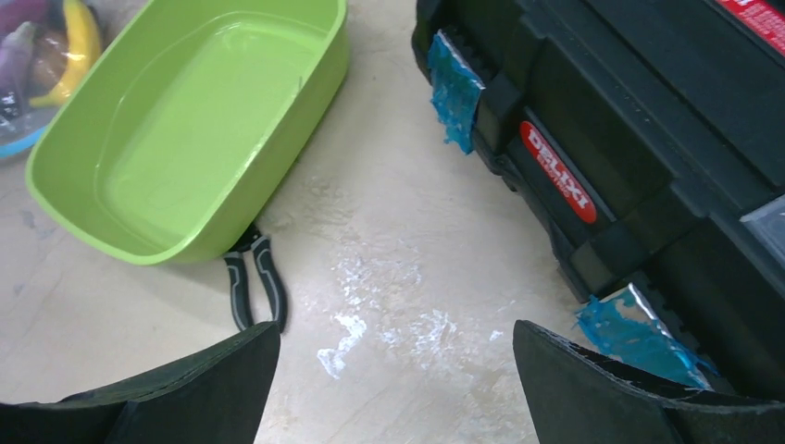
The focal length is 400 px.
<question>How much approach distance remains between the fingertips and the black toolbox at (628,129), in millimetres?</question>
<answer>84 mm.</answer>
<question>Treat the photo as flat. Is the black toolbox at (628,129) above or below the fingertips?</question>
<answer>Above.</answer>
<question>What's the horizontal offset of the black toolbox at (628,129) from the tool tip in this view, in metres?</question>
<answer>0.111 m right.</answer>
